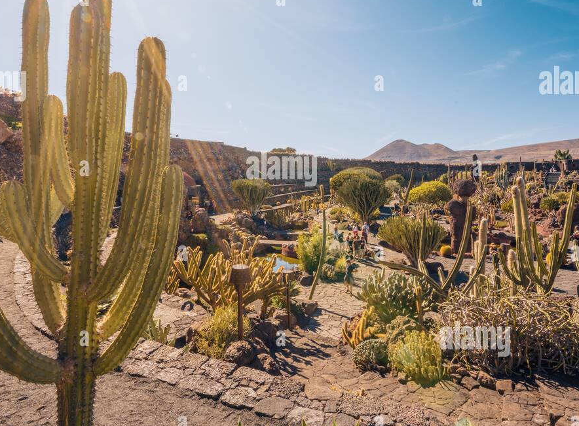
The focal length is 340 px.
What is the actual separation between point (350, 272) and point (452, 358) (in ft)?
13.6

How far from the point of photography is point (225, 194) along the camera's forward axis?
21686 mm

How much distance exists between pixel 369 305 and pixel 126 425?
181 inches

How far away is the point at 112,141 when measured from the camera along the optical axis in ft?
6.88

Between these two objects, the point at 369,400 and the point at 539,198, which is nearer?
the point at 369,400

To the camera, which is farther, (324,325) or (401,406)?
(324,325)

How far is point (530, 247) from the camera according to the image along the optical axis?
18.9 ft

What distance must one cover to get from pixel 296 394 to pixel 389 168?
30345 millimetres

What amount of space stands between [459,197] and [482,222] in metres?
4.99

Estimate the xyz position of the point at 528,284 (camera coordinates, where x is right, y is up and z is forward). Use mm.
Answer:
(3912, -1169, 5679)

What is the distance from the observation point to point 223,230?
33.5 feet

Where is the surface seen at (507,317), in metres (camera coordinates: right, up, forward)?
(2.70, -1.29, 4.32)

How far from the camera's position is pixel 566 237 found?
5.68m

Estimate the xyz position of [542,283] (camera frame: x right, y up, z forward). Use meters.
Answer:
(4.15, -1.14, 5.70)

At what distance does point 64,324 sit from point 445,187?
54.2 feet

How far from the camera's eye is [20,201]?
177 centimetres

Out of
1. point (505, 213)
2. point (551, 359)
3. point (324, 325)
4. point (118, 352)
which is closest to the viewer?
point (118, 352)

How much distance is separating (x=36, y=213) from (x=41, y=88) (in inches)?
29.8

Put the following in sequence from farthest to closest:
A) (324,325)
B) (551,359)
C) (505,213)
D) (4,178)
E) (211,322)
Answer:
1. (505,213)
2. (4,178)
3. (324,325)
4. (211,322)
5. (551,359)

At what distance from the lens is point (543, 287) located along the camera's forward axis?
5.51 meters

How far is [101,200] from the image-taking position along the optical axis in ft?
6.48

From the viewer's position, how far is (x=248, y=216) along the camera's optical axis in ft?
50.6

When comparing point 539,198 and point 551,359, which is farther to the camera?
point 539,198
